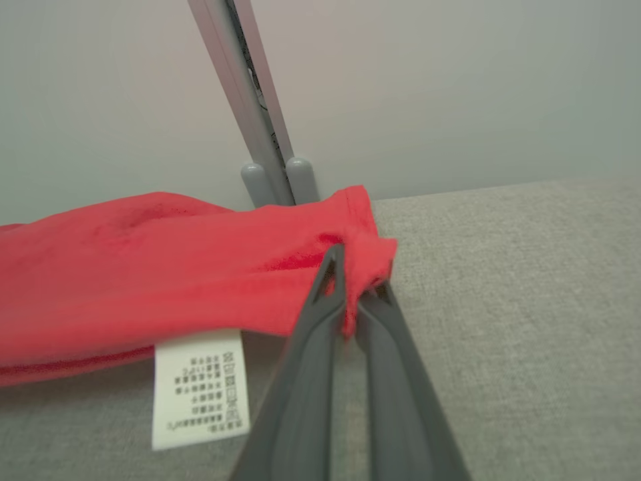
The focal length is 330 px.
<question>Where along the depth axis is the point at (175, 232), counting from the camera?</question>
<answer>The camera is 19.2 cm from the point at (175, 232).</answer>
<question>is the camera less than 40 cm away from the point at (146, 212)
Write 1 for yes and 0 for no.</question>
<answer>1</answer>
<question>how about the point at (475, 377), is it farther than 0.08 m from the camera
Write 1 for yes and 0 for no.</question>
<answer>1</answer>
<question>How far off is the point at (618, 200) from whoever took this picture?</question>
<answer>Close to 18.1 cm.</answer>
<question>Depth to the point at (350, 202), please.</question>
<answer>Approximately 17.5 cm.</answer>
